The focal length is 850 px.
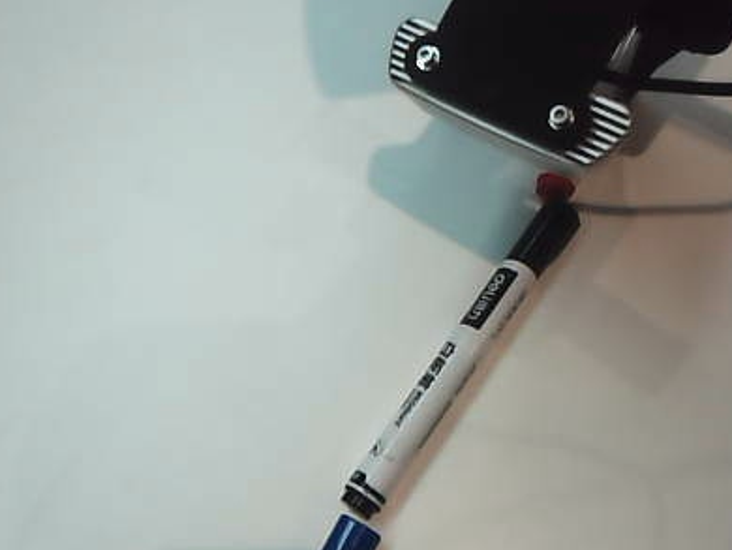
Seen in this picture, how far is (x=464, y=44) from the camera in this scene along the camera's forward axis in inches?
9.97

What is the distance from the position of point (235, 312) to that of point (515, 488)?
130 millimetres

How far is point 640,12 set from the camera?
0.821 feet

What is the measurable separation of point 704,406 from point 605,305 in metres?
0.051

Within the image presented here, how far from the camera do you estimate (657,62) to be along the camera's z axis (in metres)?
0.318

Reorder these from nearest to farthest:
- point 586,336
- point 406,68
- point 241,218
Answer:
point 406,68, point 586,336, point 241,218

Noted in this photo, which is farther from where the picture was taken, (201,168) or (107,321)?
(201,168)

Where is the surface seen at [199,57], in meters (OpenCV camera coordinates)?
(-0.078, -0.101, 0.400)

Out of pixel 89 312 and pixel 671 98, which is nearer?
pixel 89 312

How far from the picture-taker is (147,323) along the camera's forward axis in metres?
0.347

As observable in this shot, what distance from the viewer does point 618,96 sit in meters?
0.349

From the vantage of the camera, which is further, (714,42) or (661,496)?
(661,496)

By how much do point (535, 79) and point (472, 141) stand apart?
0.419ft

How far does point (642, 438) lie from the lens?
32.0 centimetres

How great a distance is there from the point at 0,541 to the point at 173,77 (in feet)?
0.711

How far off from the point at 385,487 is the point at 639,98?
0.199 meters

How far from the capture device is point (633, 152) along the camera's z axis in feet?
1.208

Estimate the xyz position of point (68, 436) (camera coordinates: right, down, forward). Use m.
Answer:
(-0.118, 0.064, 0.328)

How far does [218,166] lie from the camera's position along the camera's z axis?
1.233 ft

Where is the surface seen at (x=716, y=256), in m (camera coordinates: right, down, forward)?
(0.136, -0.007, 0.348)

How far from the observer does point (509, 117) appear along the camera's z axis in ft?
0.806

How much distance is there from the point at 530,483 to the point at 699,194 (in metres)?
0.138

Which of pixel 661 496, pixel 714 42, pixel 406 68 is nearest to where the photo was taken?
pixel 406 68
